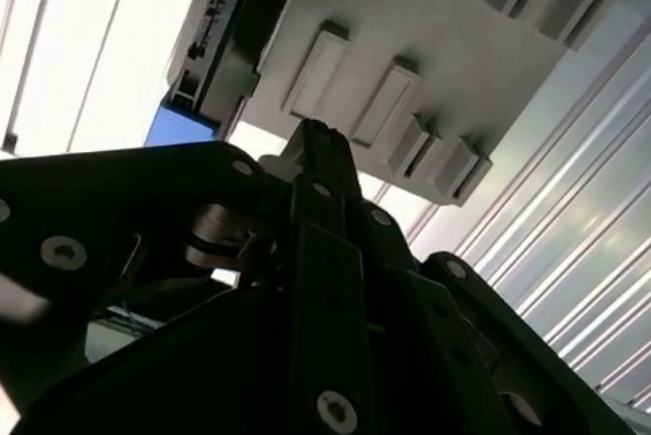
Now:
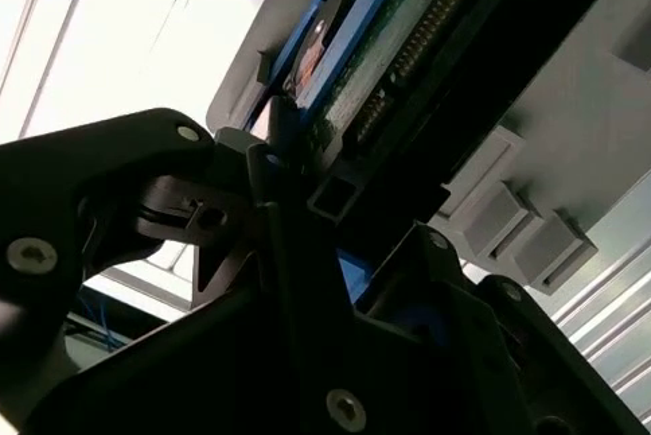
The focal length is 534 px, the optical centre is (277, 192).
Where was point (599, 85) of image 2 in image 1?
[476, 25]
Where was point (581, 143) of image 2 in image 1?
[472, 76]
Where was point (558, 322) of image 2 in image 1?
[486, 240]
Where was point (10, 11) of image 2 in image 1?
out of view
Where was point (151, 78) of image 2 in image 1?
[114, 48]
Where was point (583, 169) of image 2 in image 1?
[477, 98]
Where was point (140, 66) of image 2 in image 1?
[104, 39]
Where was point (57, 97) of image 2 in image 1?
[41, 70]
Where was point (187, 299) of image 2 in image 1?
hidden
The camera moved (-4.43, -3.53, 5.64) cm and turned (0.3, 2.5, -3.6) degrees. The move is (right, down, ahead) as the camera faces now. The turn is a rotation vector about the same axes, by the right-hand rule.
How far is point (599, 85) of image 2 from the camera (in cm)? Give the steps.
Same point in image 1: (476, 25)
Lens distortion: small
Corrected for the turn = (476, 25) rotated by (-0.3, -2.5, 3.6) degrees = (459, 42)
Parallax in x = 459 - 599 = -140 px
Pixels from centre = 459 - 277 = 182 px
Depth = (focal length * move right - pixels from centre * move ahead) / parallax = (534 * (-4.43) - 182 * 5.64) / (-140) = (-2365.62 - 1026.48) / (-140) = -3392.1 / (-140) = 24.2 cm
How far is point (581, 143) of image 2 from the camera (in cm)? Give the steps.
Same point in image 1: (472, 76)
Lens distortion: small
Corrected for the turn = (472, 76) rotated by (-0.3, -2.5, 3.6) degrees = (452, 92)
Parallax in x = 452 - 581 = -129 px
Pixels from centre = 452 - 277 = 175 px
Depth = (focal length * move right - pixels from centre * move ahead) / parallax = (534 * (-4.43) - 175 * 5.64) / (-129) = (-2365.62 - 987) / (-129) = -3352.62 / (-129) = 26.0 cm
